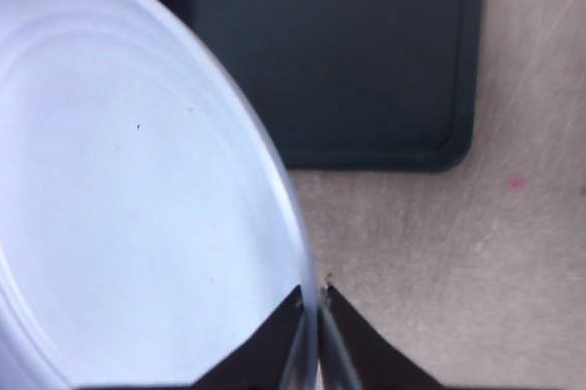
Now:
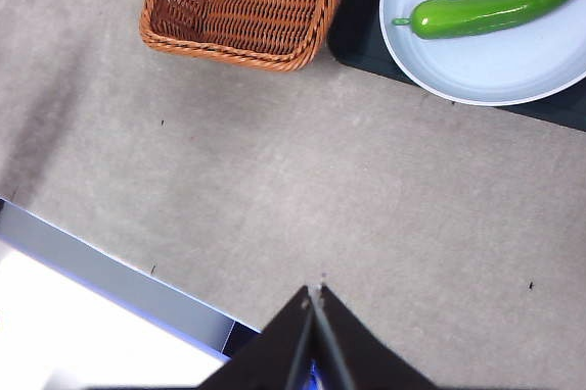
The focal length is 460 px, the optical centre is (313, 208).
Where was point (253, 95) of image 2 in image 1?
hidden
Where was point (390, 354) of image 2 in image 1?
on the gripper
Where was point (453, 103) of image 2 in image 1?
hidden
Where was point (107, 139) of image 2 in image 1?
out of view
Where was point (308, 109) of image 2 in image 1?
hidden
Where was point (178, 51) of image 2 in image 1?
out of view
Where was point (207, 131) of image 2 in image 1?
hidden
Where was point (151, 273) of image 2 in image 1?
out of view
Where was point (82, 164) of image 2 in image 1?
out of view
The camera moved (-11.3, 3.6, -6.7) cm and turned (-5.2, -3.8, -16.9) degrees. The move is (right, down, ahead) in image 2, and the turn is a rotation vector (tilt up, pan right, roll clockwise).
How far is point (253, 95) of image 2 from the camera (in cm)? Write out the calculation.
In image 1: hidden, so can't triangulate
Depth ≈ 46.4 cm
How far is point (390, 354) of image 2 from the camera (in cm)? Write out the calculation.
In image 1: it moves with the camera, so can't triangulate
Depth ≈ 9.0 cm
